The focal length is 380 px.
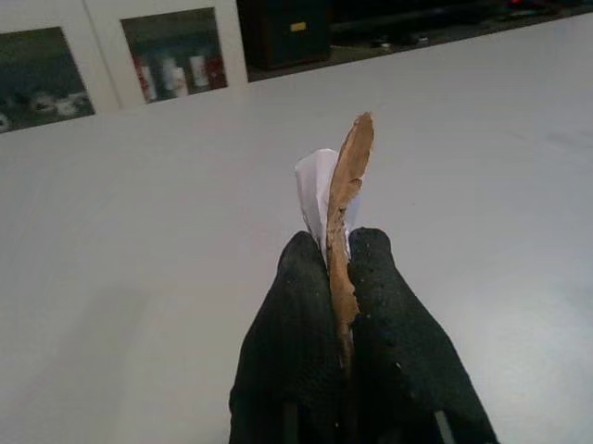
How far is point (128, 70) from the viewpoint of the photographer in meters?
0.958

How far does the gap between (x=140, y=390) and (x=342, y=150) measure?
0.526 ft

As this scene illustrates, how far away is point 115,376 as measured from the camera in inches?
7.47

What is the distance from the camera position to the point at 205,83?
108.5cm

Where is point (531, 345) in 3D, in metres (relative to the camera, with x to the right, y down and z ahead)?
(0.119, 0.064, 0.190)

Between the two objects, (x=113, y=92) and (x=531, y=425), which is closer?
(x=531, y=425)

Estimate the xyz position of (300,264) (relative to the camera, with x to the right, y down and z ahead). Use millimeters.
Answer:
(0, 9, 76)

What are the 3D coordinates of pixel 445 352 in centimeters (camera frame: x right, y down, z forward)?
(2.4, 2.2, 6.1)

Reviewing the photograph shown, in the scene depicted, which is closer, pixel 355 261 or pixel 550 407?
pixel 355 261

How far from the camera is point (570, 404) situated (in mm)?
164

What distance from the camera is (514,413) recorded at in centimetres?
16.2

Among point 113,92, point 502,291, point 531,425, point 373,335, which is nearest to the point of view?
point 373,335

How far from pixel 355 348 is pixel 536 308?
19.4 cm

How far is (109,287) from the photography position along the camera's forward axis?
245 mm

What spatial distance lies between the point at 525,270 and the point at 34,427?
28.0 cm

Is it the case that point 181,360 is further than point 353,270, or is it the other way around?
point 181,360

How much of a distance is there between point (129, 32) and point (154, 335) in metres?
0.977

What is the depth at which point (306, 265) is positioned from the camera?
0.076m

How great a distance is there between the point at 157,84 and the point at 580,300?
3.531ft

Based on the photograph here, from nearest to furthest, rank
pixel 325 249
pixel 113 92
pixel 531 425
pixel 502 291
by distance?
pixel 325 249 → pixel 531 425 → pixel 502 291 → pixel 113 92

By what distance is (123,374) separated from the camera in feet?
0.626

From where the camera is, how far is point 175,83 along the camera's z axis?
105.5cm
